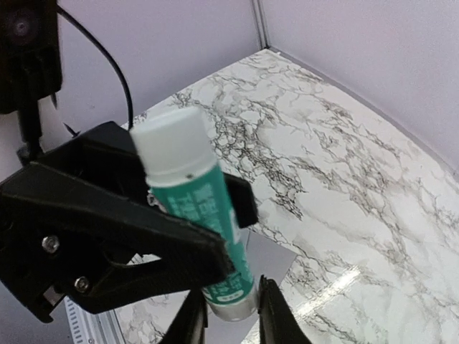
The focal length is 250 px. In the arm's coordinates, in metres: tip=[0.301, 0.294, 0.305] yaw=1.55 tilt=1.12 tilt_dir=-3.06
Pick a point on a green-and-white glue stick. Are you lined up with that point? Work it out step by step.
Green-and-white glue stick: pixel (204, 204)
Going straight down, the gripper lands at: (226, 295)
Offset right in the picture: about 0.007 m (as if seen from straight overhead; perspective puts the point's pixel left of the landing spot)
Offset up in the picture: about 0.013 m
Picture right, in the arm's axes = (cos(yaw), sin(yaw)) = (cos(1.55), sin(1.55)) = (0.021, 1.000)
Picture up, in the arm's axes = (-sin(yaw), cos(yaw)) = (-1.000, 0.021)
Move = offset right * picture right + offset up * picture up = 0.007 * (0.021, 1.000) + 0.013 * (-1.000, 0.021) = (-0.013, 0.007) m
New position = tip + move = (0.301, 0.294) + (-0.013, 0.007) = (0.288, 0.301) m
Length of the move = sqrt((-0.013)^2 + 0.007^2) = 0.015 m
Lined up (within 0.02 m)? 0.015 < 0.02, so yes
